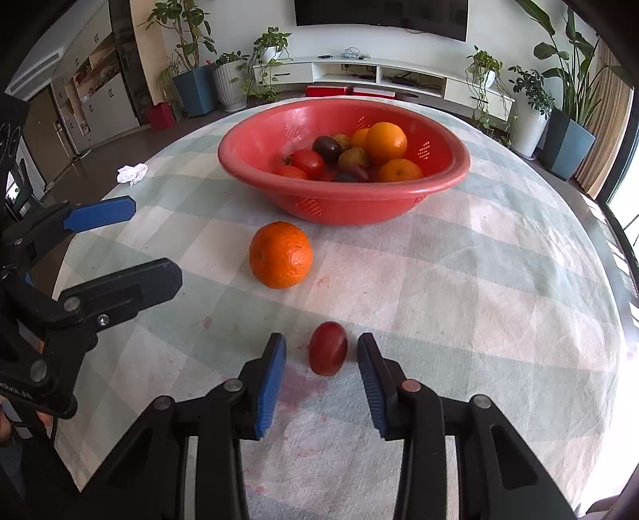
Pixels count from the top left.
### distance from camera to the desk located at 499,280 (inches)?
Approximately 5.7 inches.

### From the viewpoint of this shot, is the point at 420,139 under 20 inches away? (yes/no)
Yes.

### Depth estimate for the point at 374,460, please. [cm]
Approximately 9.4 centimeters.

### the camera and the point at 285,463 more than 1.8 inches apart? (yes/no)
Yes.

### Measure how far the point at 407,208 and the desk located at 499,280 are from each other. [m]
Approximately 0.089 meters.

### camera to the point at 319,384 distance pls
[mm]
Approximately 120 millimeters.

